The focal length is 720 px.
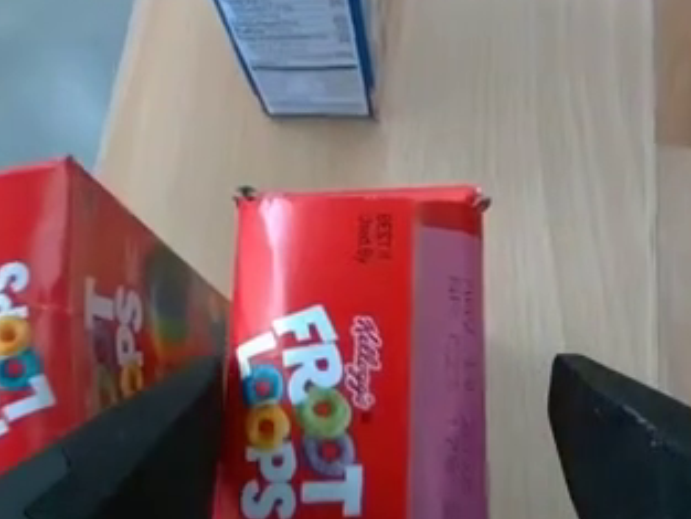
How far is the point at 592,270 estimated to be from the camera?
0.743 ft

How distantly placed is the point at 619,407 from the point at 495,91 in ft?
0.597

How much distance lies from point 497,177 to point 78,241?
0.506 feet

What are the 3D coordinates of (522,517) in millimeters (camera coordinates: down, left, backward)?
(75, -51, -206)

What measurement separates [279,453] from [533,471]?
0.443 ft

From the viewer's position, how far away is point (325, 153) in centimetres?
25.1

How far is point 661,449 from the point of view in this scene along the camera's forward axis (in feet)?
0.252

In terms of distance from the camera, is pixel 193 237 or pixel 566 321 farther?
pixel 193 237

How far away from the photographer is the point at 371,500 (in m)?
0.094

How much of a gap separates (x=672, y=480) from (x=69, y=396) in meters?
0.087

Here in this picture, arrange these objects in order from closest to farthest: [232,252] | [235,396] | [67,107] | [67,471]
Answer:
[67,471] → [235,396] → [232,252] → [67,107]

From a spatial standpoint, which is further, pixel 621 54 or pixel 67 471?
pixel 621 54

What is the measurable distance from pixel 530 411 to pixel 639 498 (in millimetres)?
137

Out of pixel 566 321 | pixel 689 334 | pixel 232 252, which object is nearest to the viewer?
pixel 566 321

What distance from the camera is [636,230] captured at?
0.229 metres

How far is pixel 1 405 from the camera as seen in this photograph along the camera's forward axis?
107 mm

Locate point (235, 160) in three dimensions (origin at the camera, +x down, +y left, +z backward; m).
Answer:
(-0.035, 0.039, -0.254)

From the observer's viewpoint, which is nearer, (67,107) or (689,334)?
(689,334)

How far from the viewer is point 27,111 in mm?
1509

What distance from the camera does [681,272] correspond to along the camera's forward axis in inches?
14.52

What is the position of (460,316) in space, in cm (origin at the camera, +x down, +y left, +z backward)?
(0.8, -1.6, -10.2)

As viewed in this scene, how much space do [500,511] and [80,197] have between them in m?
0.149

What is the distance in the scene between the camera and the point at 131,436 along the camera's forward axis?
0.247 ft
